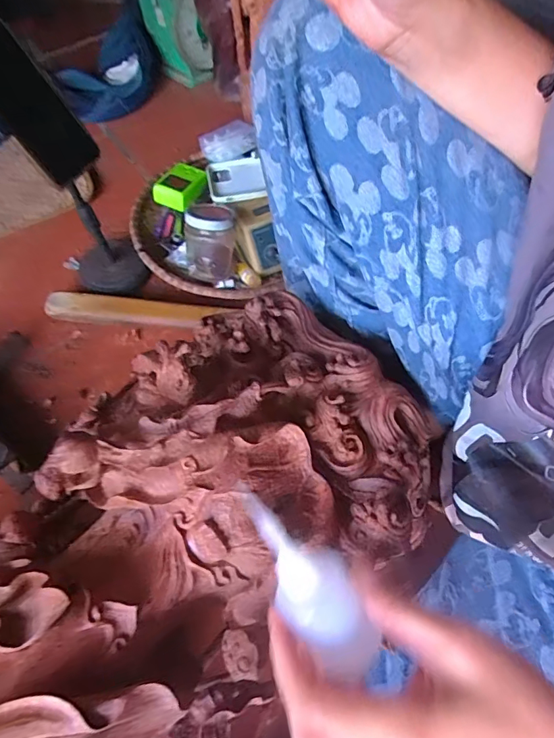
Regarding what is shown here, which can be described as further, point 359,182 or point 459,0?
point 359,182

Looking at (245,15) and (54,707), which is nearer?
(54,707)

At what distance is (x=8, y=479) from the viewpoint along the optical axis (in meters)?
0.580

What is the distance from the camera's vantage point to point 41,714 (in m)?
0.245

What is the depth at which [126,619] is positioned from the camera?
28.6 cm

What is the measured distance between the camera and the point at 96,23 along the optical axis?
43.77 inches

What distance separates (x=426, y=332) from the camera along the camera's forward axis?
366mm

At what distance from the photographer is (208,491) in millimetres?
322

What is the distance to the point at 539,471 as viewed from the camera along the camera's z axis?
31.6cm

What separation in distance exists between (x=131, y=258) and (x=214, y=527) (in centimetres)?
53.5

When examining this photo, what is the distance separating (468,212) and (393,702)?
0.296m

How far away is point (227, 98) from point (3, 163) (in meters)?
0.422

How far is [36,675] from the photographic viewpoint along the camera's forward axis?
26.3 cm

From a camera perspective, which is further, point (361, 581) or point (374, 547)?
point (374, 547)

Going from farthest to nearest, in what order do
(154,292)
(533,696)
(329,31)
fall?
1. (154,292)
2. (329,31)
3. (533,696)

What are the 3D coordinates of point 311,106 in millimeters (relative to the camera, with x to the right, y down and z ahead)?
(23, -164, 312)

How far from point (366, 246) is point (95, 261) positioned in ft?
1.712

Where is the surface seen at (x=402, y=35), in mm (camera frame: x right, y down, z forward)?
(66, -172, 259)

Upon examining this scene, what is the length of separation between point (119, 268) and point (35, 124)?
222mm

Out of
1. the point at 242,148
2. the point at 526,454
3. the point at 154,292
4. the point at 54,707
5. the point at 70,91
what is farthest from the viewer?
the point at 70,91

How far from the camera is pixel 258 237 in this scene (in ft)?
2.288

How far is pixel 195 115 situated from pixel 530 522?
927mm

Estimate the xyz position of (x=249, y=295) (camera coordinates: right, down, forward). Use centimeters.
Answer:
(-3.9, -10.3, 69.3)
